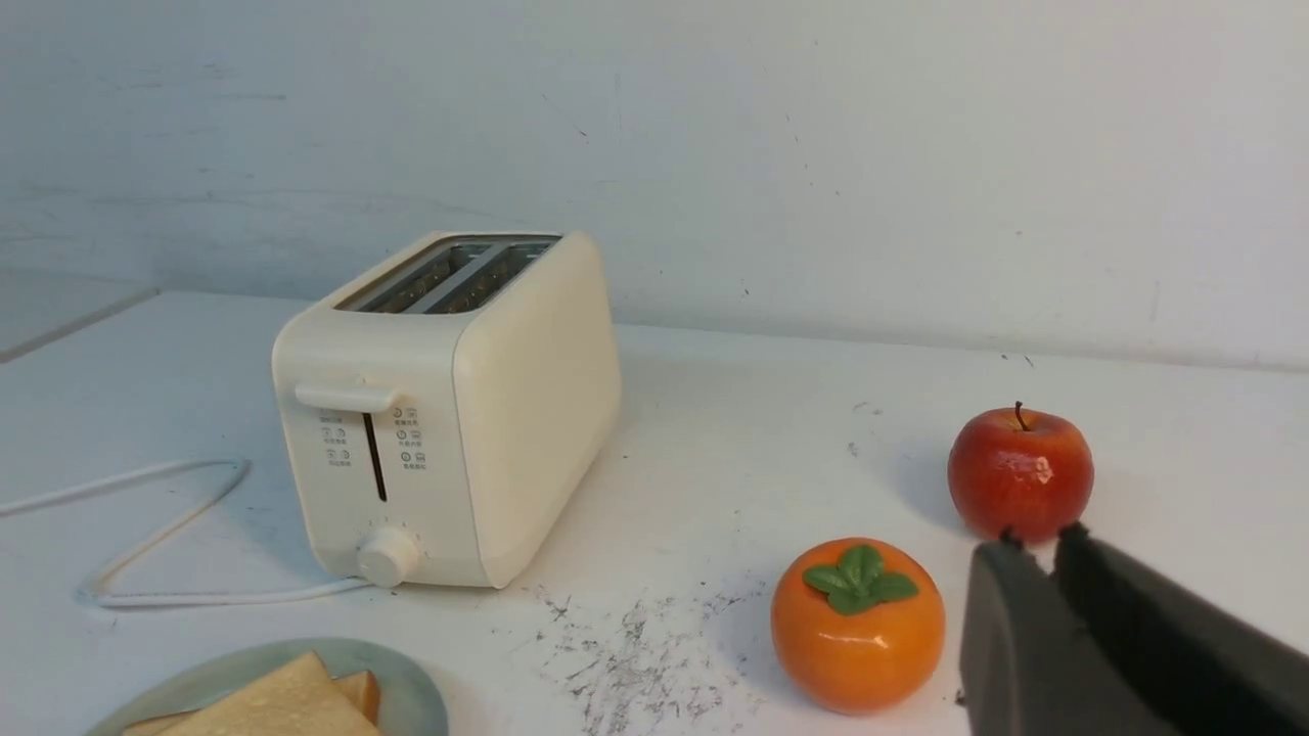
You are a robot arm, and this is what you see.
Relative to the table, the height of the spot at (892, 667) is 4 cm.
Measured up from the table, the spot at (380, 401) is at 15 cm.
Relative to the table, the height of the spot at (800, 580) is 6 cm.
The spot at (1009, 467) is 6 cm above the table.
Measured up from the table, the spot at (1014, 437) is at 7 cm.
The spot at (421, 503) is 8 cm above the table.
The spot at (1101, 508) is 0 cm above the table.
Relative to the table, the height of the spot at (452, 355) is 16 cm.
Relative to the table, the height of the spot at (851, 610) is 6 cm.
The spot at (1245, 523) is 0 cm above the table.
